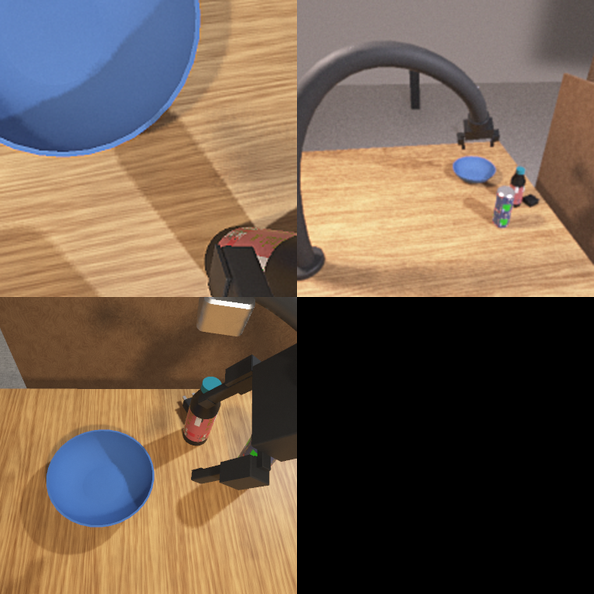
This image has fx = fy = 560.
the bowl at (56,25) camera depth (cm) = 38
lens-to-point (290,85) distance (cm) = 43
3D distance between point (290,85) and the bowl at (56,25) (cm) = 17
depth of point (165,235) (cm) = 39
straight-line distance point (195,237) to point (88,201) (cm) = 8
point (287,175) depth value (cm) = 42
est. distance point (287,175) to point (145,235) (cm) = 11
Distance (point (165,235), point (243,152)) (cm) = 8
